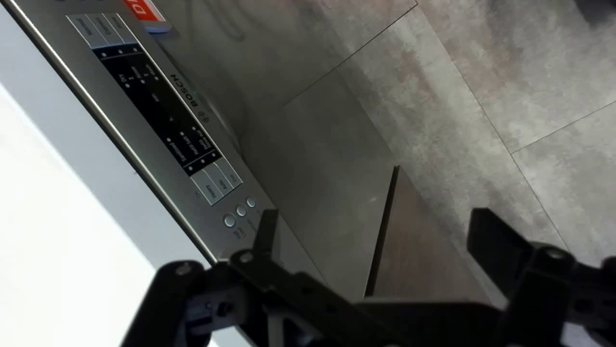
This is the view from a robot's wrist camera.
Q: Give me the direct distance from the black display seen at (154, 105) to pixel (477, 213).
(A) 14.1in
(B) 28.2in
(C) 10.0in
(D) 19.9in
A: (C) 10.0in
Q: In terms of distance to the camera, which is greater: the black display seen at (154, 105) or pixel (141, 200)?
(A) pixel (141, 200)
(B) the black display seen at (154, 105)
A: (B) the black display seen at (154, 105)
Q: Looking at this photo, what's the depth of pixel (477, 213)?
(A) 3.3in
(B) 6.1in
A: (B) 6.1in
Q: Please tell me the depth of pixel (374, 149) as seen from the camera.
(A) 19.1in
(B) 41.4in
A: (B) 41.4in
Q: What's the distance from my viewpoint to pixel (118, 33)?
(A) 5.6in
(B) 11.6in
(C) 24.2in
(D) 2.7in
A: (B) 11.6in
